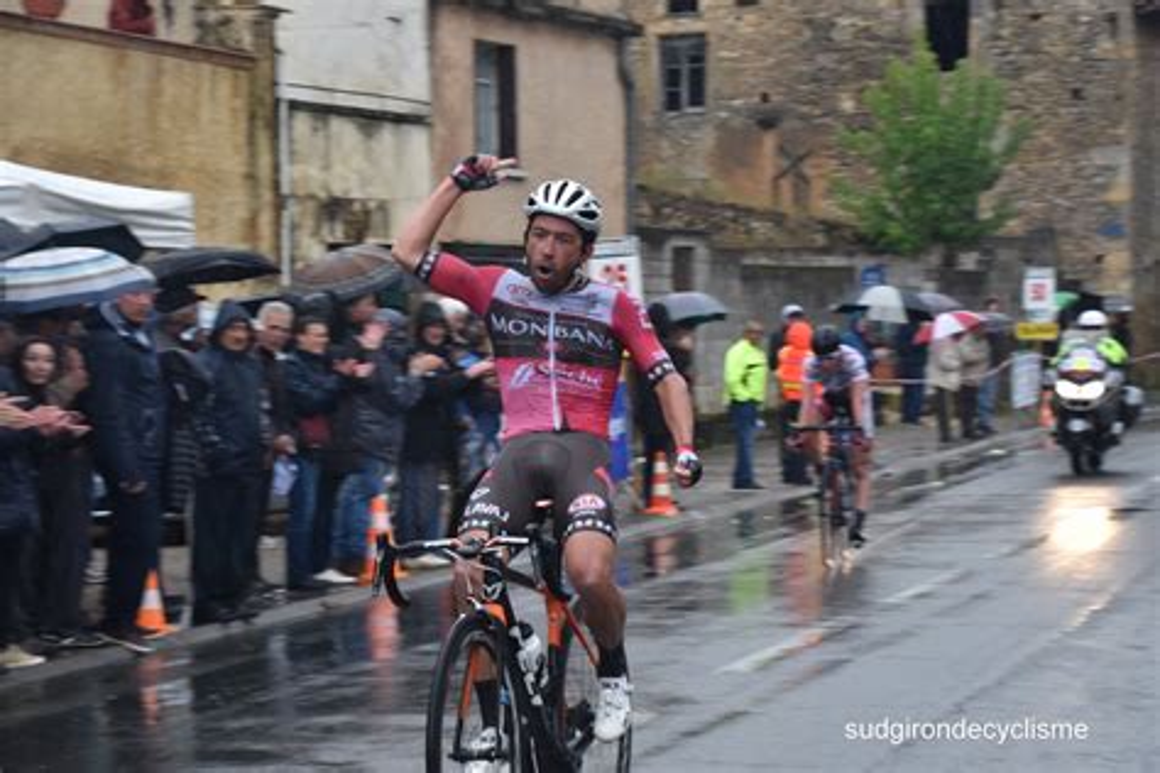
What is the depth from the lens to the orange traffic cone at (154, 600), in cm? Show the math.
Edge pixels: (149, 571), (168, 633)
Real size across the view ≈ 37.6 cm
Size in pixels = √((168 − 149)² + (633 − 571)²) = 65 px
Focal length ≈ 2350 px
Depth = focal length × real size ÷ size in pixels = 2350 × 37.6 ÷ 65 = 1359.4 cm
